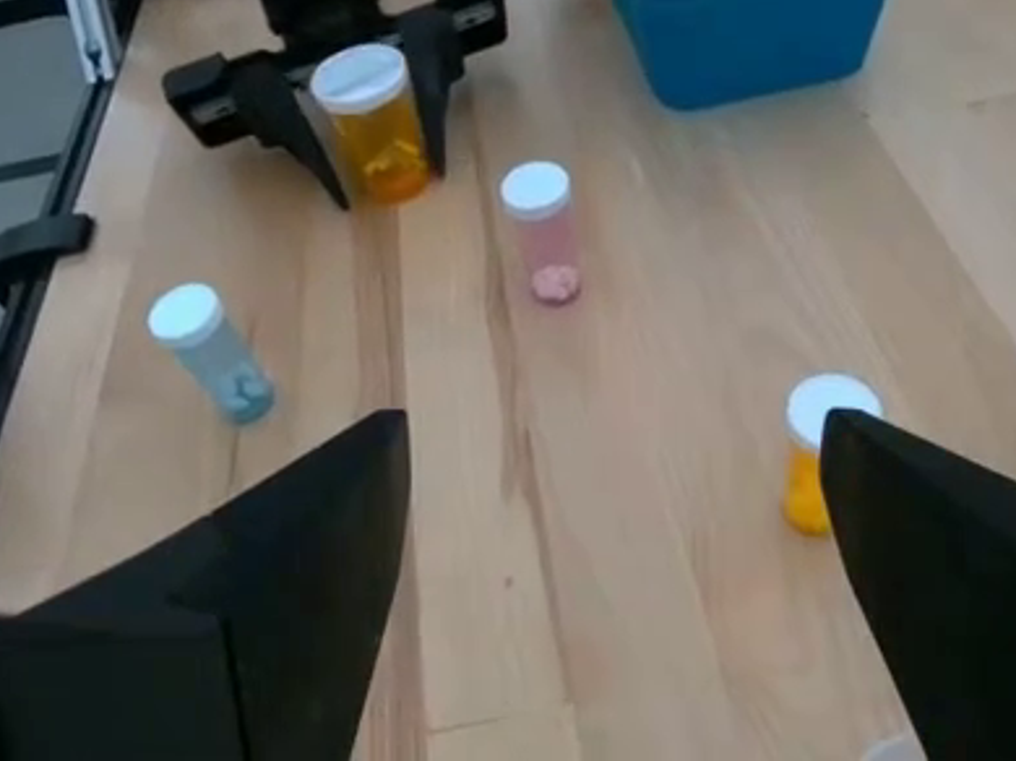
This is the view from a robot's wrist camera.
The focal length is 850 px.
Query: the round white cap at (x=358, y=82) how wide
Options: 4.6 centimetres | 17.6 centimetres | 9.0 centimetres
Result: 4.6 centimetres
